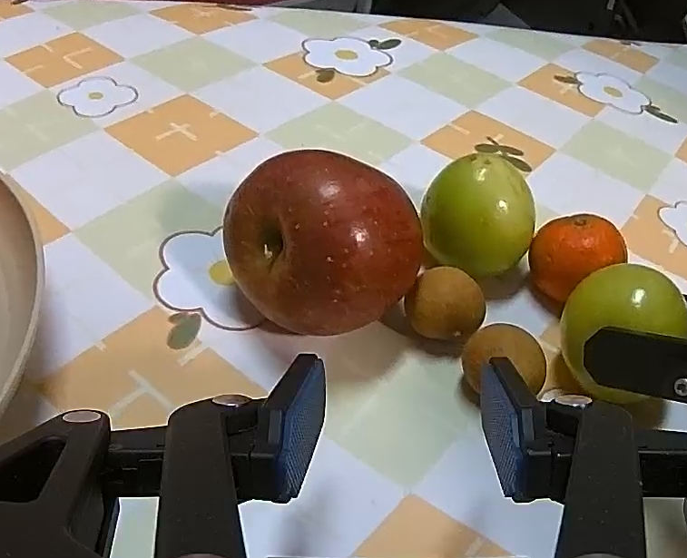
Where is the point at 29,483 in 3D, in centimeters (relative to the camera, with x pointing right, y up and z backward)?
(-4.5, -3.0, -8.7)

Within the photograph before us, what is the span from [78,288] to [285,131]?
0.139 meters

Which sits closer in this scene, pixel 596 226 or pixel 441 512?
pixel 441 512

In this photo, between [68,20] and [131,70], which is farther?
[68,20]

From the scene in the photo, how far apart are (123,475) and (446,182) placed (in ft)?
0.600

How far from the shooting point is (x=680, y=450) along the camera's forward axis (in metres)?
0.091

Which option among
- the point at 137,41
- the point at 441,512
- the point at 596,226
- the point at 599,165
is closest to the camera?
the point at 441,512

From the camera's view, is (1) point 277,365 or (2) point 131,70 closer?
(1) point 277,365

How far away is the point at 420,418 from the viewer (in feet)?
0.716

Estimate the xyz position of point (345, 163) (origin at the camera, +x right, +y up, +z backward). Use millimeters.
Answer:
(0, 37, -217)

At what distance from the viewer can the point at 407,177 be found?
315 millimetres

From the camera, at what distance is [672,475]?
91 millimetres

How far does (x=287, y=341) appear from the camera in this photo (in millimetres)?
235

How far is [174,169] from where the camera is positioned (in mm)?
296

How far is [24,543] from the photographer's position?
6.5 cm

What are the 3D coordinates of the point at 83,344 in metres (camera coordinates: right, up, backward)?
(-0.089, -0.024, -0.221)

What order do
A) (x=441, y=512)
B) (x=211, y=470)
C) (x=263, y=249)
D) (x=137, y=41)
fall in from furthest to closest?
1. (x=137, y=41)
2. (x=263, y=249)
3. (x=441, y=512)
4. (x=211, y=470)

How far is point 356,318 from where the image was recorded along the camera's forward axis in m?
0.217

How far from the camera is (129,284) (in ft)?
0.799

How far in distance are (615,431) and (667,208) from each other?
271 millimetres

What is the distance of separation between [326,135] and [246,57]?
9.3 centimetres

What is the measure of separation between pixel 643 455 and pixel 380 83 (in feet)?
1.050

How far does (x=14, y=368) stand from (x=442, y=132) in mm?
247
